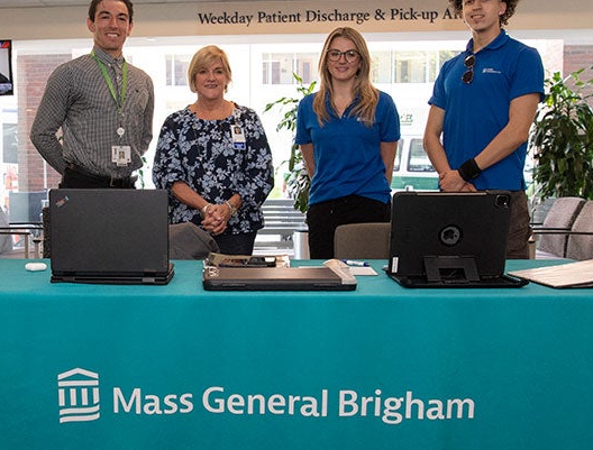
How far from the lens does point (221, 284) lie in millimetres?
1546

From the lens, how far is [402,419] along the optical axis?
154 centimetres

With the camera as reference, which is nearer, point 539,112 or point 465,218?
point 465,218

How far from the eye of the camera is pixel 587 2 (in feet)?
21.8

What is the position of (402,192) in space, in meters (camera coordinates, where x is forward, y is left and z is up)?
(1.62, -0.27, 0.08)

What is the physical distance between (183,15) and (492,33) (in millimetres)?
4904

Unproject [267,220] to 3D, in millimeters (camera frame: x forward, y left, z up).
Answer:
(8044, 361, 55)

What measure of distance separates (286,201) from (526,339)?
662cm

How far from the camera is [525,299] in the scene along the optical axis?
1.53 m

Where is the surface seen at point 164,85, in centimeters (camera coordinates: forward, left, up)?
(1017, 209, 221)

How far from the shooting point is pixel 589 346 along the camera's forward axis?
1548 millimetres

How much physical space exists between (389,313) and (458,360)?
0.20 meters

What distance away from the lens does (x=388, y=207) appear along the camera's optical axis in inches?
107

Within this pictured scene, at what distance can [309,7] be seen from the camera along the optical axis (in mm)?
6679

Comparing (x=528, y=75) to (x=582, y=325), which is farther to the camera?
(x=528, y=75)

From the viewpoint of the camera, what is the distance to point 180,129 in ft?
8.90

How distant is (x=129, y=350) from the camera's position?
1.51 meters

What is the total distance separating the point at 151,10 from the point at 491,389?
6.14 m

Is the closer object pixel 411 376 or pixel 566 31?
pixel 411 376

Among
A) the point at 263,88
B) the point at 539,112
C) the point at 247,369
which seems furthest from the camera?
the point at 263,88

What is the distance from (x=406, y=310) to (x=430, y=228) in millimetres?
252

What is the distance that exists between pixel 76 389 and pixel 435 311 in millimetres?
877

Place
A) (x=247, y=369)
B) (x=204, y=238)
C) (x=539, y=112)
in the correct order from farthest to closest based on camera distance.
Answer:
(x=539, y=112) > (x=204, y=238) > (x=247, y=369)
